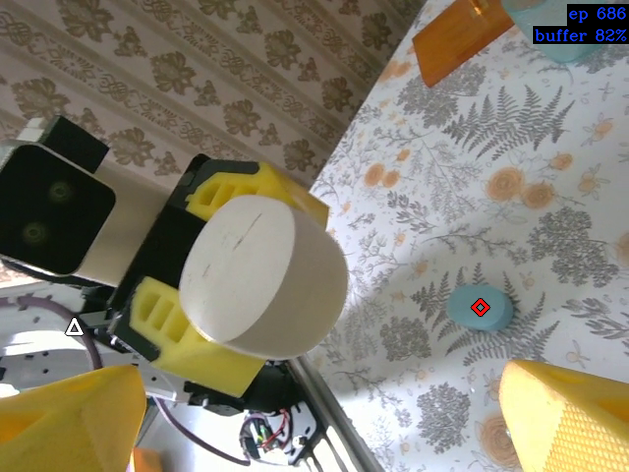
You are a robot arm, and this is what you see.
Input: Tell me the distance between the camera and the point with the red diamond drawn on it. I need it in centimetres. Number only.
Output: 35.8
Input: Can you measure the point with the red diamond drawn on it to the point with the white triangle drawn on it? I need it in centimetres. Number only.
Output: 34.1
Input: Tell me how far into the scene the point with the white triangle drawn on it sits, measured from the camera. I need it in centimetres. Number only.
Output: 28.1
